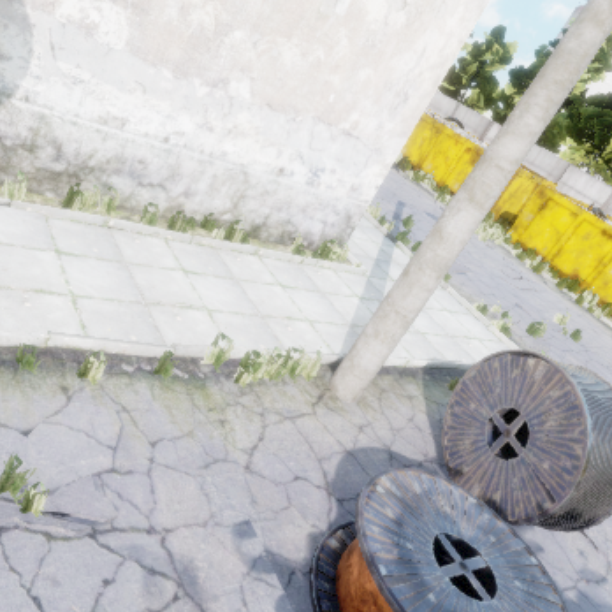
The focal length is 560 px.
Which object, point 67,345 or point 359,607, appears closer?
point 359,607

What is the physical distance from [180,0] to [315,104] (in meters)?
3.07

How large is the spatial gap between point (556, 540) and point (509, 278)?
1254cm

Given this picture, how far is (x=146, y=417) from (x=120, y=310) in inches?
74.3

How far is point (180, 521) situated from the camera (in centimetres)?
493

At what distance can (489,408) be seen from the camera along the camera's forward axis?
7.43 m

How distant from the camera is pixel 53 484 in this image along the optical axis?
4582 millimetres

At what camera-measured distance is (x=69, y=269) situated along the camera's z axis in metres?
7.28

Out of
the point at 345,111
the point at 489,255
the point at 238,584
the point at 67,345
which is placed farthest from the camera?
the point at 489,255

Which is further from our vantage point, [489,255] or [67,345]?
[489,255]

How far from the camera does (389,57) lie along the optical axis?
10.4 metres

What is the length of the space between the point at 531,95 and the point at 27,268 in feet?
20.5

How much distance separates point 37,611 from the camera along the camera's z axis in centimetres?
373

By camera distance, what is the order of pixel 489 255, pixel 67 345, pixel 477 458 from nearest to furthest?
1. pixel 67 345
2. pixel 477 458
3. pixel 489 255

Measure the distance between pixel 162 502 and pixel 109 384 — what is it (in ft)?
5.02

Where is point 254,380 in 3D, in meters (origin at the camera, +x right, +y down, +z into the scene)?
(-0.70, 0.97, 7.24)

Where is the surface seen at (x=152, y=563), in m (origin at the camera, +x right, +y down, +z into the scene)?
(-1.26, 2.09, 4.46)

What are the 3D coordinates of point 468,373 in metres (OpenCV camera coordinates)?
(2.16, 0.92, 7.85)

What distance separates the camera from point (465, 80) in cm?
4136

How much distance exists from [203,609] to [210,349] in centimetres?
334

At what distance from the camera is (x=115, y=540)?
14.6ft

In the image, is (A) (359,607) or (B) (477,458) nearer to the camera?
(A) (359,607)

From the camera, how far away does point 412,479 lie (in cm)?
564
